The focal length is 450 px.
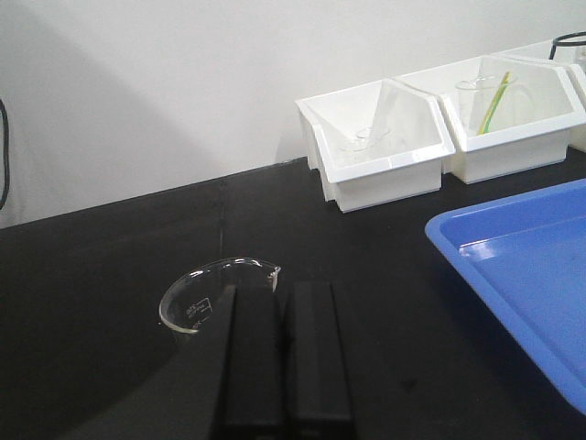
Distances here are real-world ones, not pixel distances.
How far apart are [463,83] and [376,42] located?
157 millimetres

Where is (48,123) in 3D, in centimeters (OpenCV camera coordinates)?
(-39.8, -13.4, 76.0)

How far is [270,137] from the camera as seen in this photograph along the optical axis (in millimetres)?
803

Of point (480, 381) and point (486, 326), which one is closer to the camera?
point (480, 381)

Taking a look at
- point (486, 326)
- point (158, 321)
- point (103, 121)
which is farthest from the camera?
point (103, 121)

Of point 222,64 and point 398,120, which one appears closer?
point 398,120

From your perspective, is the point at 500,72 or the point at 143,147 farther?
the point at 143,147

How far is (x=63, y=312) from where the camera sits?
507 mm

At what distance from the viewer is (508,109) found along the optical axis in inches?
25.02

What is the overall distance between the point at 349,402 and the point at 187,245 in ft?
1.765

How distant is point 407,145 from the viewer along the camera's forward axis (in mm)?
617

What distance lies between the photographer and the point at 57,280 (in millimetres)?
580

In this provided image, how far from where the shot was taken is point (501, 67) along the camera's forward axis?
0.666 metres

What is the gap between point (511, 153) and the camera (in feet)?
1.819

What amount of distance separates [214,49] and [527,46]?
499 millimetres

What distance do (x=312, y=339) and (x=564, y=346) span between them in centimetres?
30.1

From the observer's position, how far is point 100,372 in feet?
1.316

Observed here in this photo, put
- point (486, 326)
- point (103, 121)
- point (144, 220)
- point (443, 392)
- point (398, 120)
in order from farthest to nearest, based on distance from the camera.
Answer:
point (103, 121) → point (144, 220) → point (398, 120) → point (486, 326) → point (443, 392)

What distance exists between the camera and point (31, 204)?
31.83 inches

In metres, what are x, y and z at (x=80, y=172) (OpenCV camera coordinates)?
(-0.363, -0.053, 0.796)

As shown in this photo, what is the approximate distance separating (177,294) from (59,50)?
585 millimetres

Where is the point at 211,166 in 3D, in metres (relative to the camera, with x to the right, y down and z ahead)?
(-0.135, -0.066, 0.813)

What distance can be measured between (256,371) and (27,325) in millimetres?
512
